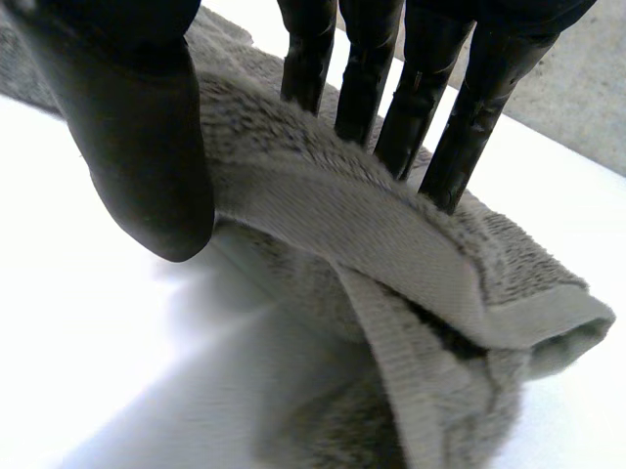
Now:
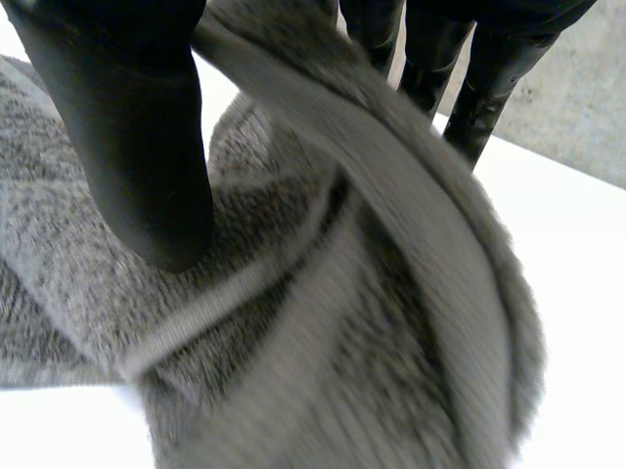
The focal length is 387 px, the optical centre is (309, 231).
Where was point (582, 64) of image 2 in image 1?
[602, 35]
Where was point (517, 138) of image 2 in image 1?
[522, 114]
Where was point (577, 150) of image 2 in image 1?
[584, 133]
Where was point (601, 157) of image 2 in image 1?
[609, 142]
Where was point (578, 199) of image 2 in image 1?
[579, 183]
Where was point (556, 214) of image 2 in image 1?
[552, 195]
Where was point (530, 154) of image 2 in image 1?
[533, 133]
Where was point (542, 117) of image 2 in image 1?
[550, 93]
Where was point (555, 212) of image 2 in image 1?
[551, 193]
